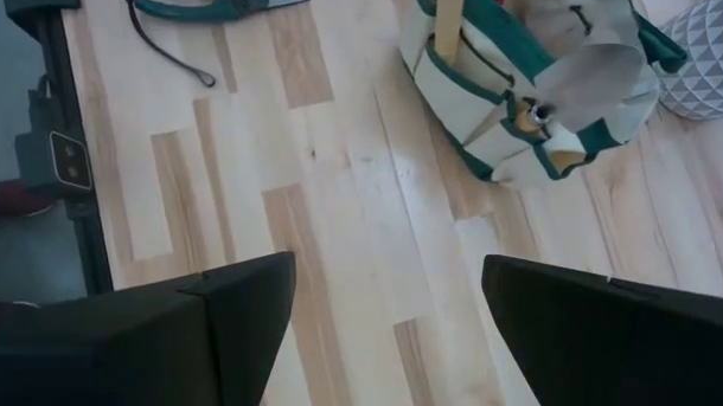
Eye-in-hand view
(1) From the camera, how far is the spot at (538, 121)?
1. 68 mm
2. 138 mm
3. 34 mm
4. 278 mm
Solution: 4
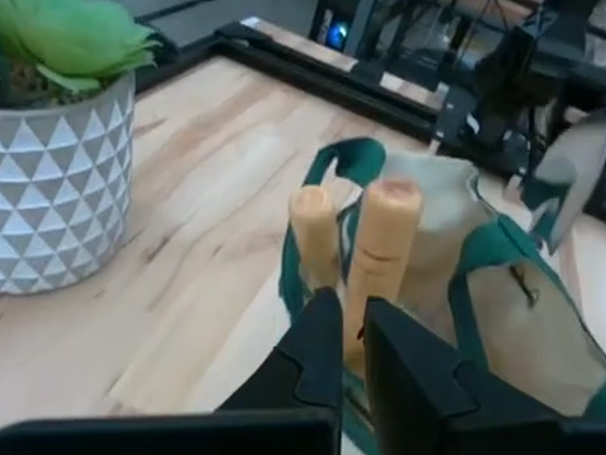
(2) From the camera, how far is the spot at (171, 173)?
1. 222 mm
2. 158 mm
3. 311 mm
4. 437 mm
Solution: 4
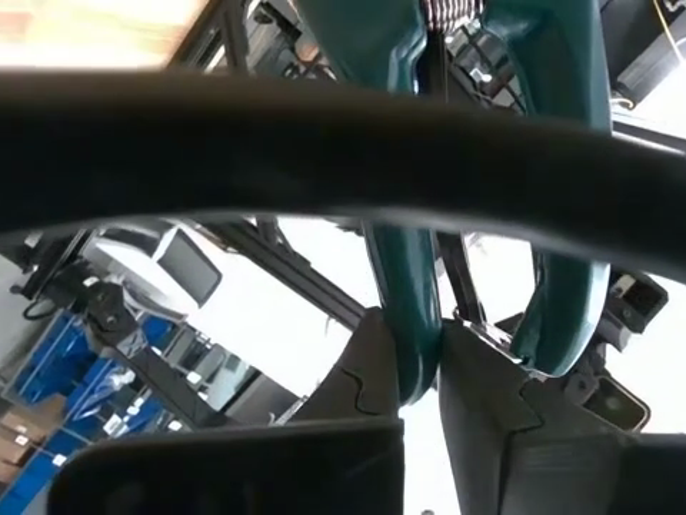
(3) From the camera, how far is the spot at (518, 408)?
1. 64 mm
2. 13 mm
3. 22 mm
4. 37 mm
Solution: 1
